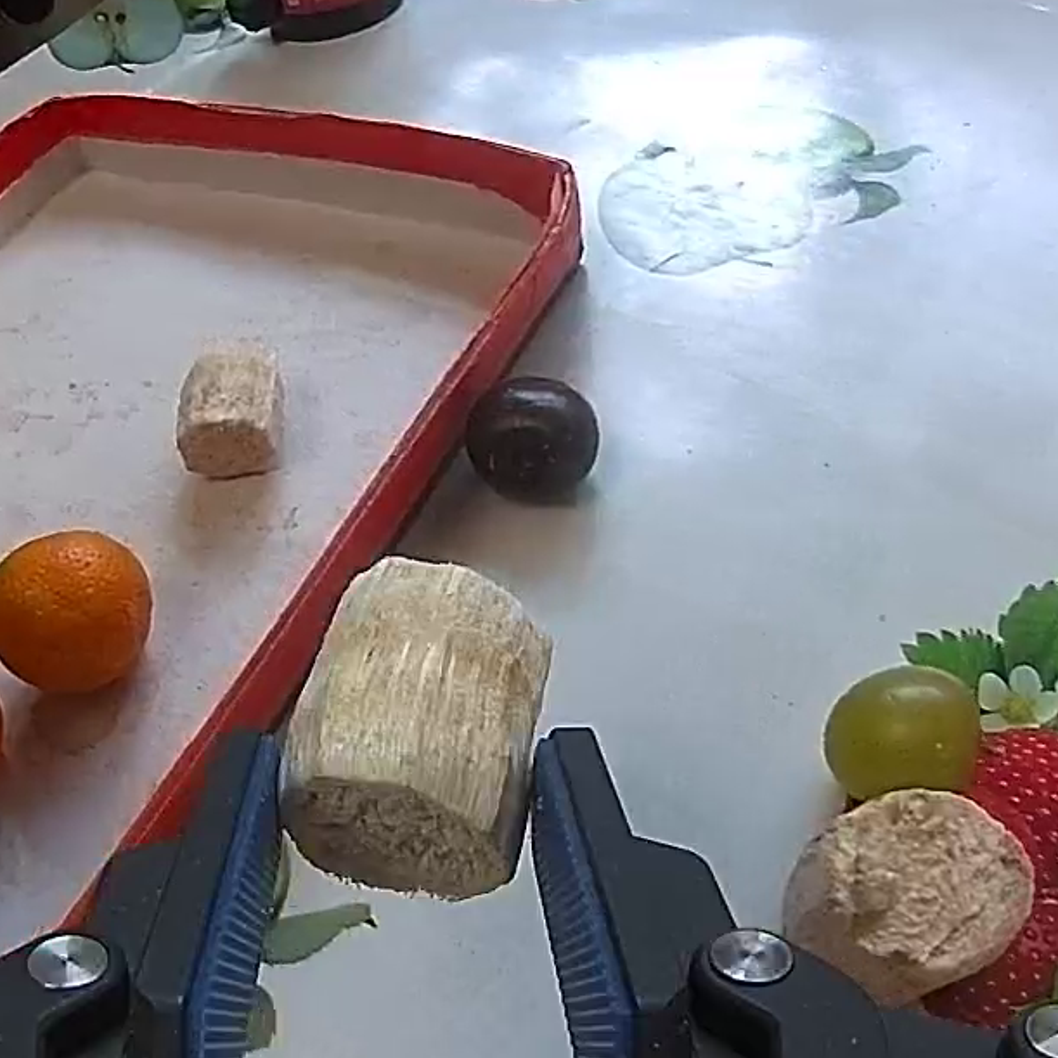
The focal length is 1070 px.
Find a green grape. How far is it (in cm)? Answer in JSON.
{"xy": [904, 726], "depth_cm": 15.9}
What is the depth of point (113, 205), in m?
0.34
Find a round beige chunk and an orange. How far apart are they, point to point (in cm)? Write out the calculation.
Round beige chunk: pixel (913, 890), depth ≈ 13.7 cm
Orange: pixel (68, 601), depth ≈ 20.0 cm
Difference in the image plane ≈ 14.6 cm
Depth difference = 20.0 − 13.7 = 6.3 cm
Distance = √(difference in the image plane² + depth difference²) = √(14.6² + 6.3²) = 15.9 cm
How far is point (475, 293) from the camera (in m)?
0.27
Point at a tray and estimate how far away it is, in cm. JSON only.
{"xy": [115, 232], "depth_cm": 32.7}
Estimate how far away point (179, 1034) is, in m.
0.07
